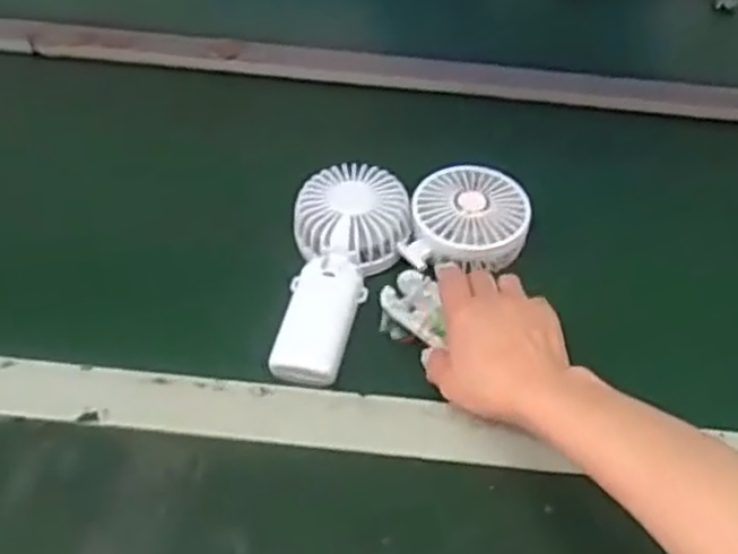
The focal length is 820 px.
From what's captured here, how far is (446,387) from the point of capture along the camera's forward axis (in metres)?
0.51

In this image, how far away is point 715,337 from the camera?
0.76 metres

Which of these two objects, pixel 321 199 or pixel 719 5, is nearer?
pixel 321 199

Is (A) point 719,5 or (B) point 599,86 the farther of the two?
(A) point 719,5

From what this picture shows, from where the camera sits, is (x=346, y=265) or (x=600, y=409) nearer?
(x=600, y=409)

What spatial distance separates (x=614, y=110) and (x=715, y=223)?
14.9 centimetres

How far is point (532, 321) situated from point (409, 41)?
26.18 inches

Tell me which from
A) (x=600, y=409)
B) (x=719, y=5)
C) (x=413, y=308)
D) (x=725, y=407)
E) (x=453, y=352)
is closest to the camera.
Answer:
(x=600, y=409)

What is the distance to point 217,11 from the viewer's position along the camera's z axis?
3.539 ft

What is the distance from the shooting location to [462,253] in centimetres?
58.5

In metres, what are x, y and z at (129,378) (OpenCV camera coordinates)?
(-0.149, 0.063, 0.534)

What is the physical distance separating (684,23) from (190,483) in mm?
823

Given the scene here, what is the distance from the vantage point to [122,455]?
49.3 centimetres

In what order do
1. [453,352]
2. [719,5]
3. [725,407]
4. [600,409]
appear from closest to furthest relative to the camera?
[600,409]
[453,352]
[725,407]
[719,5]

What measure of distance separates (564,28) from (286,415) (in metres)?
0.74

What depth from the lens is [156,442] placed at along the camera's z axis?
49.5cm

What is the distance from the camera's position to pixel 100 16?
1064 millimetres

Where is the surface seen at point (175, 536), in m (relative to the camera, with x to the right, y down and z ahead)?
(-0.103, 0.139, 0.458)

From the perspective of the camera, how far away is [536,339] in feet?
1.58

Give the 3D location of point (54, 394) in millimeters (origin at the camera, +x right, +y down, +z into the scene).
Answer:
(-193, 72, 529)

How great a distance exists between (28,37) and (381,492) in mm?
598

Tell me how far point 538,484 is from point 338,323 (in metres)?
0.17

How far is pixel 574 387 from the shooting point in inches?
16.99
